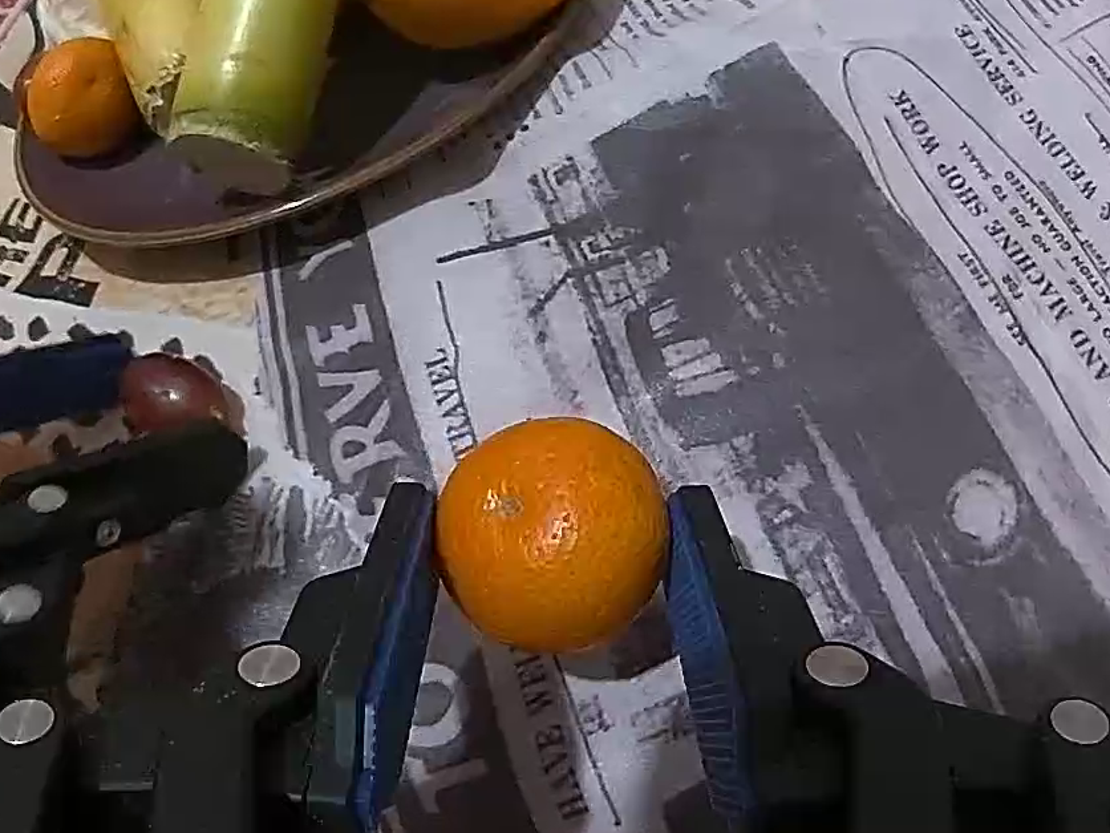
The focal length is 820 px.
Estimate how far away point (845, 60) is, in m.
0.18
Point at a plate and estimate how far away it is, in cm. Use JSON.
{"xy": [393, 101], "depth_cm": 21.6}
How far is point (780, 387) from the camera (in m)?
0.15
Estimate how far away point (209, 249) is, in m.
0.20
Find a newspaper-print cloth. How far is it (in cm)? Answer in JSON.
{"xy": [939, 191], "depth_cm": 16.2}
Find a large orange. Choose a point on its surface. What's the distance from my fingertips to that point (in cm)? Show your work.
Where the fingertips would meet: pixel (550, 539), depth ≈ 12.9 cm
Large orange: pixel (549, 521), depth ≈ 10.3 cm
Forward = object depth − fingertip depth = 10.3 − 12.9 = -2.6 cm
Right of the fingertips ≈ 0.0 cm
Down from the fingertips ≈ -1.0 cm
Total distance = √(forward² + right² + down²) = √((-2.6)² + 0.0² + (-1.0)²) = 2.8 cm
